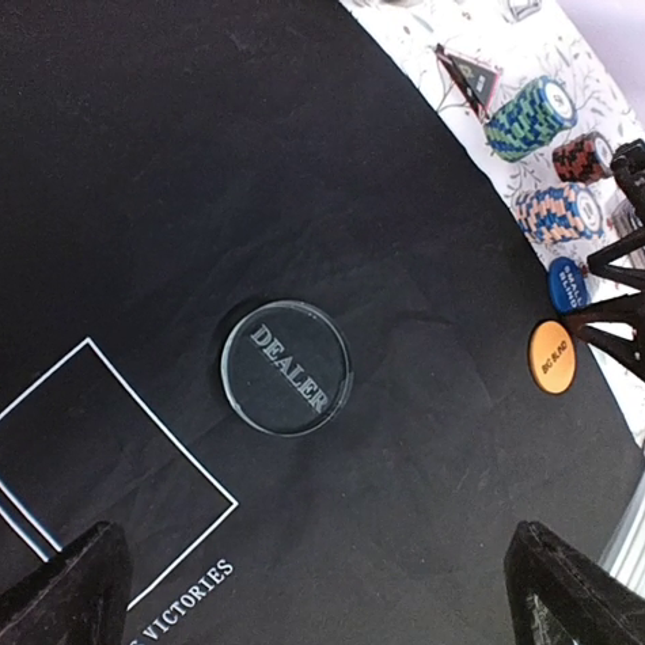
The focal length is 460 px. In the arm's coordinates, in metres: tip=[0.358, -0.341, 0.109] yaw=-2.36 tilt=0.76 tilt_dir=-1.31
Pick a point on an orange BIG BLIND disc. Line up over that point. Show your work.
Orange BIG BLIND disc: at (553, 349)
Going straight down, the gripper lands at: (217, 484)
Offset right in the image ≈ 0.220 m
Offset up in the image ≈ 0.067 m
Image right, in the arm's axes = (cos(yaw), sin(yaw)) = (cos(-2.36), sin(-2.36)) = (-0.710, -0.704)
Image up, in the arm's axes = (-sin(yaw), cos(yaw)) = (0.704, -0.710)
Move = offset right × image right + offset up × image up = 0.220 × (-0.710, -0.704) + 0.067 × (0.704, -0.710) = (-0.109, -0.202) m
Goal = tip + move = (0.358, -0.341) + (-0.109, -0.202) = (0.249, -0.543) m
Distance to move = √((-0.109)² + (-0.202)²) = 0.230 m
Already lined up (within 0.02 m)? 0.230 ≥ 0.02, so no
